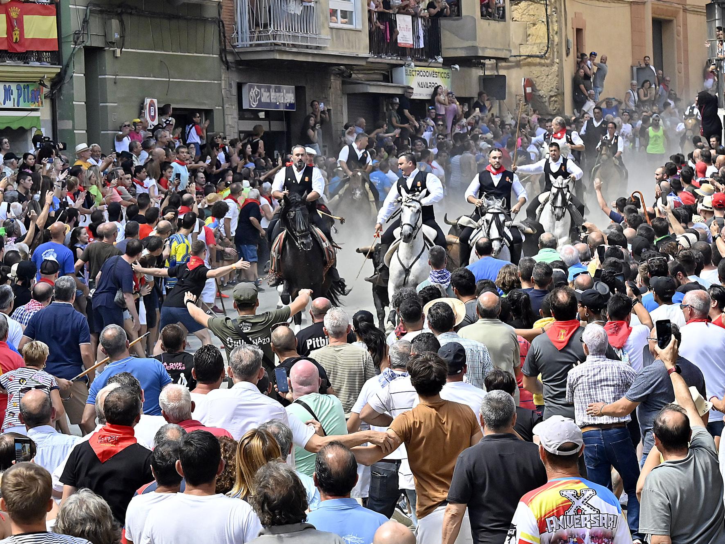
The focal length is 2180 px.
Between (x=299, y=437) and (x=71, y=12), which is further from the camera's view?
(x=71, y=12)

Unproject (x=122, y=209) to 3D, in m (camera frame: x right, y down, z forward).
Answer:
(-3.14, -0.82, 28.50)

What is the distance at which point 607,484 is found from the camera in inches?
509

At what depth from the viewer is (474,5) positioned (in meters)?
66.7

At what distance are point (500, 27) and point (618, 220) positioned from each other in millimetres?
39634

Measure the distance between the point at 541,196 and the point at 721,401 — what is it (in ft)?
59.6

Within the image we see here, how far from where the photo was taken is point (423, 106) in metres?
64.1

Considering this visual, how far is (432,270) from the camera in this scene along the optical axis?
22031 millimetres

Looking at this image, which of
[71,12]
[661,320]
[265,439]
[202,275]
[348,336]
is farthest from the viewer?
[71,12]

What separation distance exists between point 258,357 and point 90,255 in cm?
1183

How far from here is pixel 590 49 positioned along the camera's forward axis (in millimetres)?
74435

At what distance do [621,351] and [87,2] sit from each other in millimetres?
31081

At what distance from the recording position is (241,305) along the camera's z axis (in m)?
15.9

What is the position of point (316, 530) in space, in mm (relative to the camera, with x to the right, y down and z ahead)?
(-169, 956, 8070)

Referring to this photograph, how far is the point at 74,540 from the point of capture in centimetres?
775

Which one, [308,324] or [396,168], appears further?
[396,168]

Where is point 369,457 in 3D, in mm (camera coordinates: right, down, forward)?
(33, 876, 10320)

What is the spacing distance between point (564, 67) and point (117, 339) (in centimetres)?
5739

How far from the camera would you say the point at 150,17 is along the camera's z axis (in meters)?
46.4

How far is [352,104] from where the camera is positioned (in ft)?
195

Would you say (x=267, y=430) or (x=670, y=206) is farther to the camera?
(x=670, y=206)

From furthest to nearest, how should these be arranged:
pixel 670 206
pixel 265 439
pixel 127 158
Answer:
pixel 127 158 > pixel 670 206 > pixel 265 439

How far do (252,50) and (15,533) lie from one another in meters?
42.8
